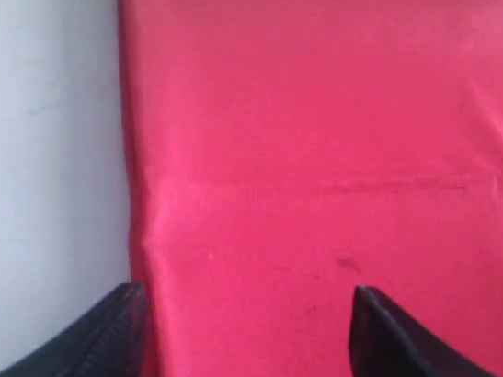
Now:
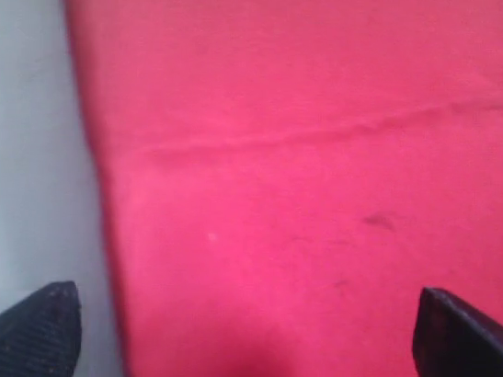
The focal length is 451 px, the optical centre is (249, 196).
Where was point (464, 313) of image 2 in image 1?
on the gripper
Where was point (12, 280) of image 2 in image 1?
[78, 237]
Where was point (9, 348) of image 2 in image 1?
on the gripper
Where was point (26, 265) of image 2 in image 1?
[90, 228]
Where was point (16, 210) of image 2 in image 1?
[90, 188]
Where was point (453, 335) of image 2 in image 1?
on the gripper
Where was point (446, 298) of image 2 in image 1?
on the gripper
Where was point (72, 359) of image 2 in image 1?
on the gripper
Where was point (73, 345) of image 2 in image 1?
on the gripper
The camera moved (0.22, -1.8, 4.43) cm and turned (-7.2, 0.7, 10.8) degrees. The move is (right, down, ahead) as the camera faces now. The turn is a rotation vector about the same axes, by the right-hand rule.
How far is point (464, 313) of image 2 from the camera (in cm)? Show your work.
Match in image 1: it moves with the camera, so can't triangulate
Estimated depth: about 10.1 cm
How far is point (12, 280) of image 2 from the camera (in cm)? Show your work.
Match in image 1: (78, 237)
Lens distortion: small
With the camera's turn undone = (78, 237) rotated by (7.2, -0.7, -10.8) degrees = (78, 212)
Parallax in y = 212 - 280 = -68 px
Pixels from centre = 212 - 196 = 16 px
Depth = (focal length * move down - pixels from centre * move ahead) / parallax = (451 * (-1.8) - 16 * 4.43) / (-68) = (-811.8 - 70.88) / (-68) = -882.68 / (-68) = 13.0 cm
